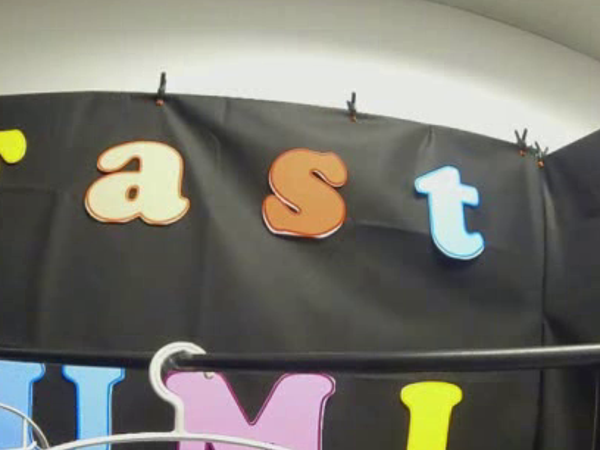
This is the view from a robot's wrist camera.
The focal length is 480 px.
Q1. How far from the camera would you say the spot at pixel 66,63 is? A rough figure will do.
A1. Approx. 157 centimetres.

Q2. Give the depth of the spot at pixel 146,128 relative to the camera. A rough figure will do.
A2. Approx. 109 centimetres.

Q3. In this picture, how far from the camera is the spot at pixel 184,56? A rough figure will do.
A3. Approx. 170 centimetres.

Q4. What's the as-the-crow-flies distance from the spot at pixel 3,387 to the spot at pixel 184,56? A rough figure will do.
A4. Approx. 147 centimetres.

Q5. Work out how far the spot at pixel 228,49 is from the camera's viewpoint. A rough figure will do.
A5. Approx. 176 centimetres.

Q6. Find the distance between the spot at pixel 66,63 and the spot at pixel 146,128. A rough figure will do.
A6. Approx. 84 centimetres.

